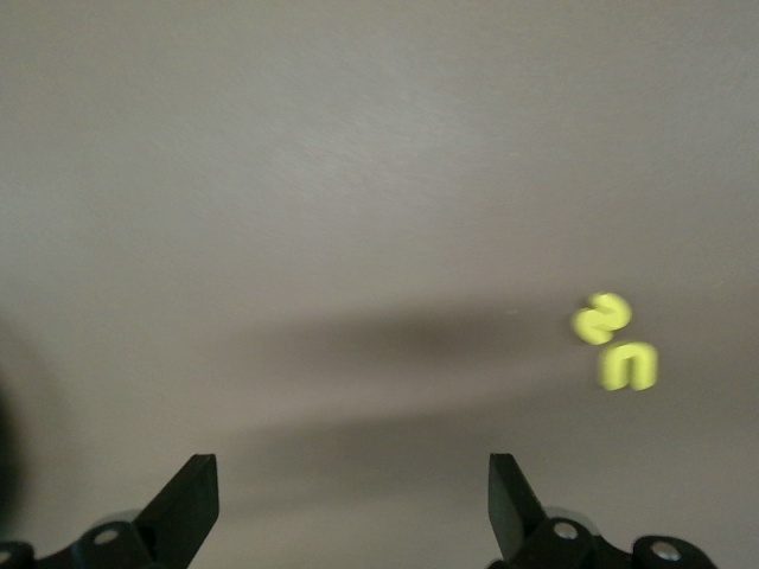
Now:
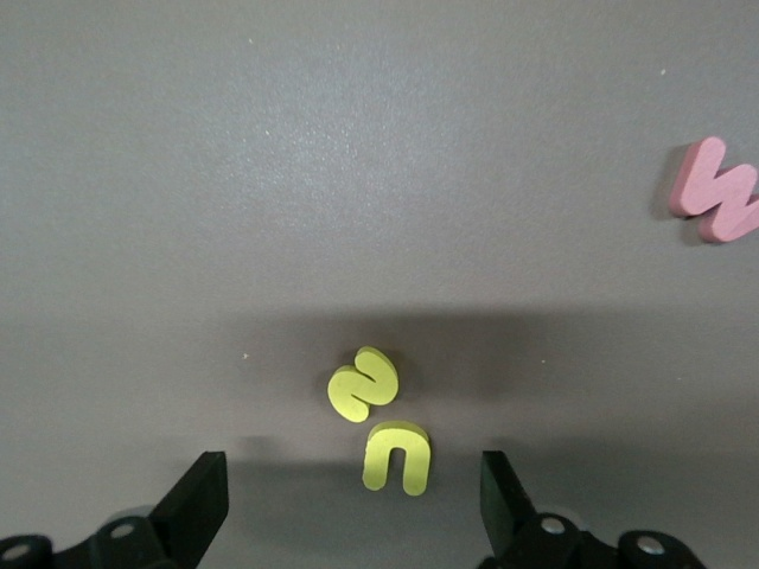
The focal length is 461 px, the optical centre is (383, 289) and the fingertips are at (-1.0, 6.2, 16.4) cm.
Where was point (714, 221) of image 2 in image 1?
out of view
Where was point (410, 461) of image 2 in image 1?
[642, 365]
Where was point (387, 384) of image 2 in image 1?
[620, 314]
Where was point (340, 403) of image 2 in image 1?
[584, 333]
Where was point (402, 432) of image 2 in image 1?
[634, 345]
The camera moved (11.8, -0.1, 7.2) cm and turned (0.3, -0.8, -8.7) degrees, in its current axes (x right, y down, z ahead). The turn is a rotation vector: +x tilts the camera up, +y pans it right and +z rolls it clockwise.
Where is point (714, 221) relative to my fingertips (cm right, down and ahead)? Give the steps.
Match in image 1: out of view, so can't triangulate
Depth by eye ≈ 14.9 cm
Right of the camera = (x - centre x) · depth / focal length = (714 - 383) · 14.9 / 461 = 10.7 cm
Down from the camera = (y - centre y) · depth / focal length = (221 - 289) · 14.9 / 461 = -2.2 cm
From the fingertips = (right, down, depth) - fingertips = (10.7, -2.2, 14.9) - (-1.0, 6.2, 16.4) = (11.7, -8.4, -1.5) cm
Is that point where the fingertips would close? no
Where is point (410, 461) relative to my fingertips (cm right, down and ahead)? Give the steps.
Match in image 1: (642, 365)
Lens distortion: small
With the camera's turn undone = (642, 365) rotated by (-0.3, 0.8, 8.7) degrees = (636, 407)
Parallax in x = 636 - 410 = 226 px
Pixels from centre = 636 - 383 = 253 px
Depth = (focal length · move right - pixels from centre · move ahead) / parallax = (461 · 11.8 - 253 · 7.2) / 226 = (5439.8 - 1821.6) / 226 = 3618.2 / 226 = 16.0 cm
Right of the camera = (x - centre x) · depth / focal length = (410 - 383) · 16.0 / 461 = 0.9 cm
Down from the camera = (y - centre y) · depth / focal length = (461 - 289) · 16.0 / 461 = 6.0 cm
From the fingertips = (right, down, depth) - fingertips = (0.9, 6.0, 16.0) - (-1.0, 6.2, 16.4) = (1.9, -0.2, -0.4) cm
Is that point where the fingertips would close? maybe
